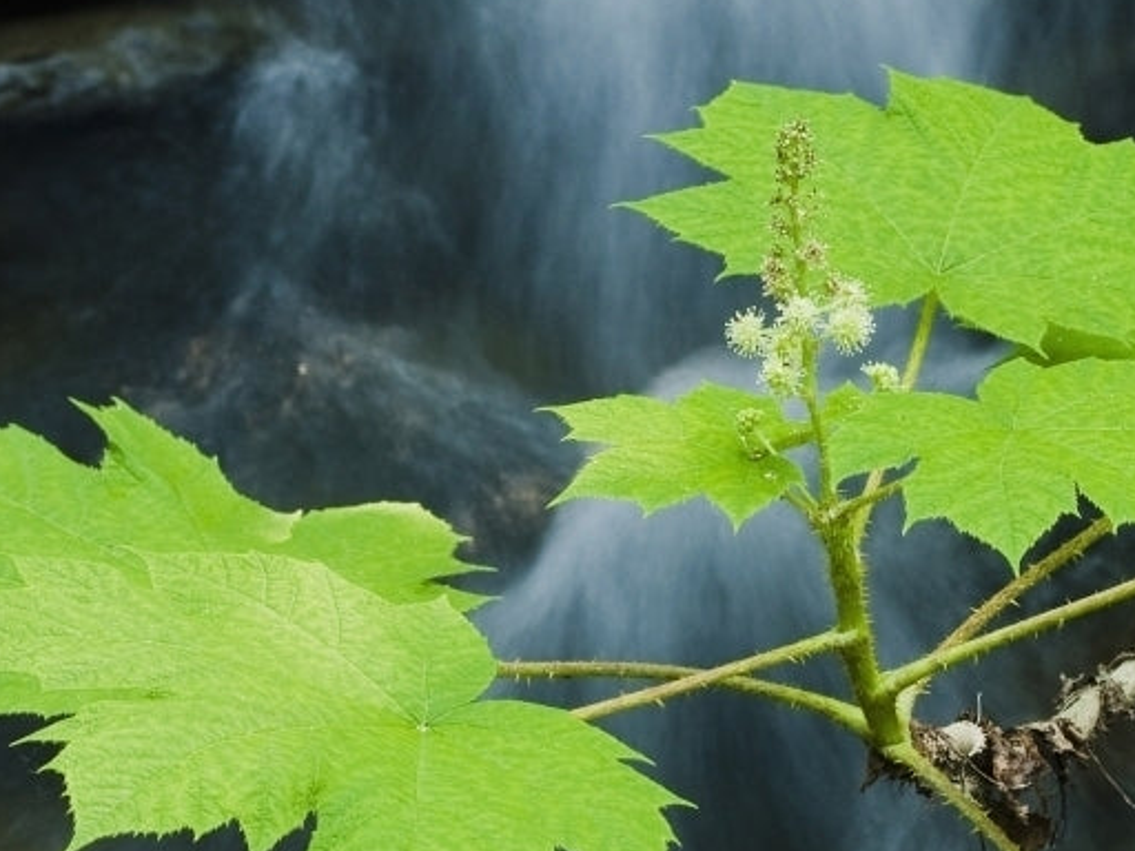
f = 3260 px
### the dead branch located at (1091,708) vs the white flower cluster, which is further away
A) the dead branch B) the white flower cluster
A

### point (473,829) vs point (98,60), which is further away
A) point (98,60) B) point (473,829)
A

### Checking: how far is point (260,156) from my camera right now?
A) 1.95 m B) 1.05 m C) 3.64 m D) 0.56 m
A

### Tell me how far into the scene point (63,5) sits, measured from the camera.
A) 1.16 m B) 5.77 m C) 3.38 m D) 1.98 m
D

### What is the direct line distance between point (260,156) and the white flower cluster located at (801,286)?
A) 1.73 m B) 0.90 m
B

